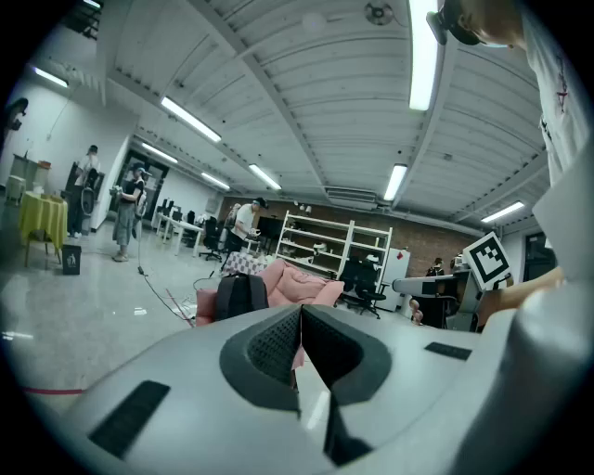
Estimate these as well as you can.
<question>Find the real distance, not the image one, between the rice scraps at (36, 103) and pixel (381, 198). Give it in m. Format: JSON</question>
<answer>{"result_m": null}</answer>
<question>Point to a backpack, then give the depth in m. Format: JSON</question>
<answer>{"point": [239, 296], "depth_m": 0.69}</answer>
